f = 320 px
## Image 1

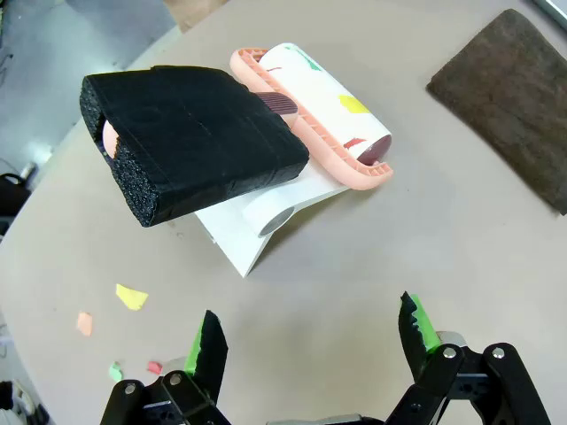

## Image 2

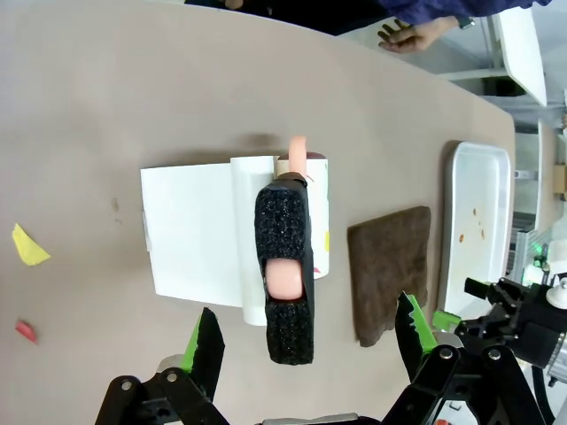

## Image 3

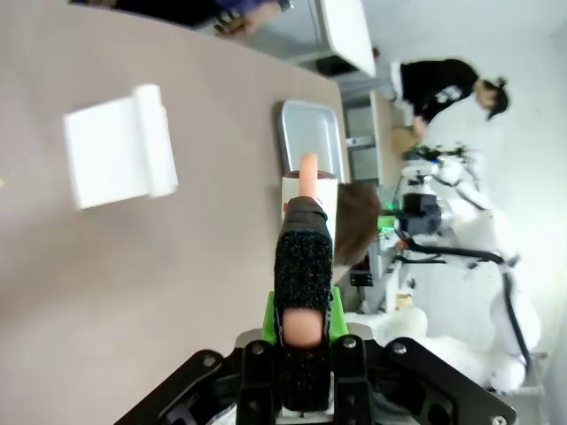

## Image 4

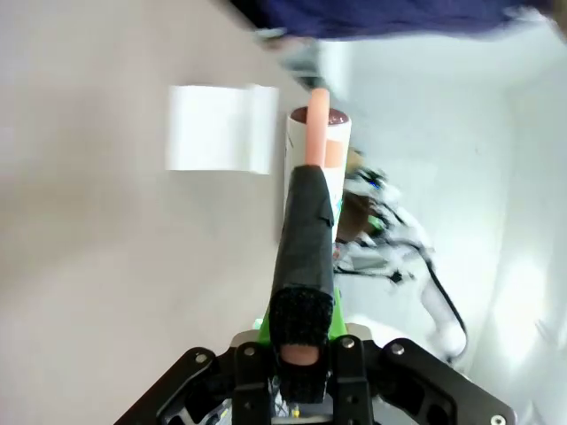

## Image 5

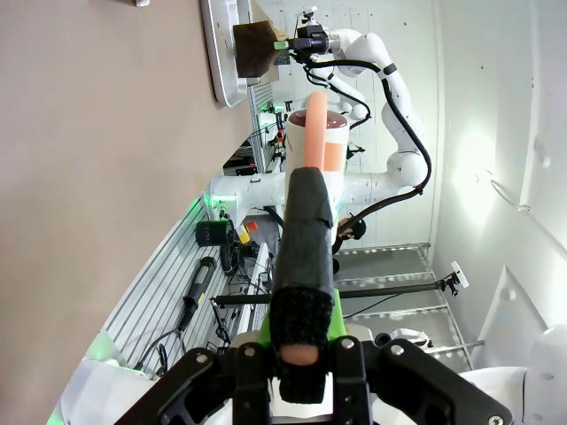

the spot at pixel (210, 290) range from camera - 96.5 centimeters.
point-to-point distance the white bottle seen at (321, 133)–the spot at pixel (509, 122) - 312.7 centimeters.
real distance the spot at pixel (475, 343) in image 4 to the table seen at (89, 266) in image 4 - 496.1 centimeters.
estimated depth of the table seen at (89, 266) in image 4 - 25.5 centimeters.
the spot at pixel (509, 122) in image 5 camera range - 235.2 centimeters.
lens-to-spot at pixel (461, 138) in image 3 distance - 343.7 centimeters.
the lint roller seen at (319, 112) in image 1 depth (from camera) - 18.7 centimeters.
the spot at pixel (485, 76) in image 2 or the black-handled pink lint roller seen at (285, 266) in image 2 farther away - The spot at pixel (485, 76) in image 2.
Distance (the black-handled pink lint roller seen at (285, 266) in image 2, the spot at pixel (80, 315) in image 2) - 19.4 centimeters.
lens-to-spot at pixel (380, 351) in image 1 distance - 22.7 centimeters.
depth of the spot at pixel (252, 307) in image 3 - 56.7 centimeters.
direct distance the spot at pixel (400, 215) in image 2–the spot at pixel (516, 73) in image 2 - 85.4 centimeters.
